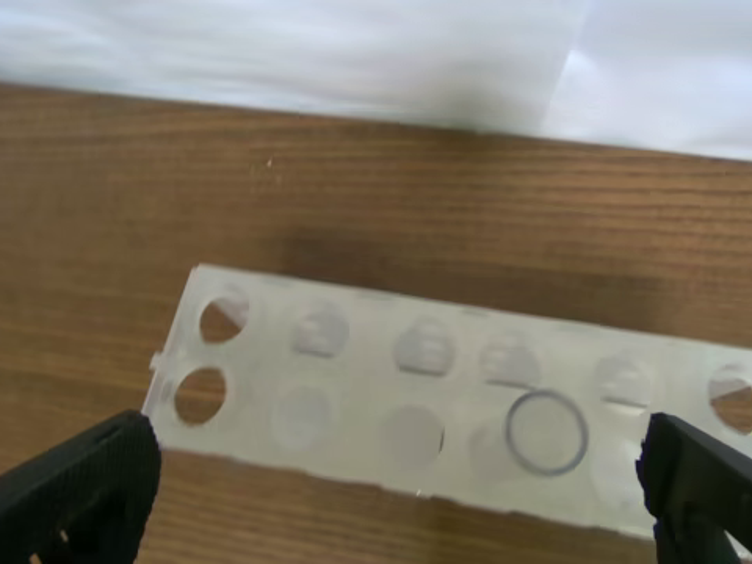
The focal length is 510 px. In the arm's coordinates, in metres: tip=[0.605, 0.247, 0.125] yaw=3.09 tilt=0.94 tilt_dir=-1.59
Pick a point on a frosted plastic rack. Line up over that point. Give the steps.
Frosted plastic rack: at (370, 384)
Where the gripper would land: (406, 471)
Gap right in the image ≈ -0.011 m
Gap up in the image ≈ 0.023 m
Image right, in the arm's axes = (cos(yaw), sin(yaw)) = (cos(3.09), sin(3.09)) = (-0.999, 0.052)
Image up, in the arm's axes = (-sin(yaw), cos(yaw)) = (-0.052, -0.999)
Move = gap right × image right + gap up × image up = -0.011 × (-0.999, 0.052) + 0.023 × (-0.052, -0.999) = (0.010, -0.024) m
New position = tip + move = (0.605, 0.247) + (0.010, -0.024) = (0.615, 0.223) m
Length of the move = √(0.010² + (-0.024)²) = 0.026 m
Already lined up (within 0.02 m)? 0.026 ≥ 0.02, so no
